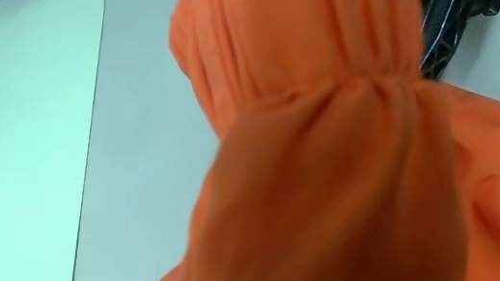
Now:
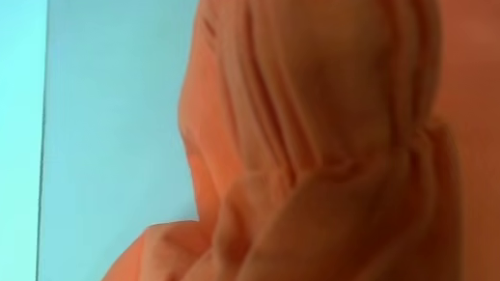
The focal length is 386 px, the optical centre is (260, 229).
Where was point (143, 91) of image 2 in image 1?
[162, 220]
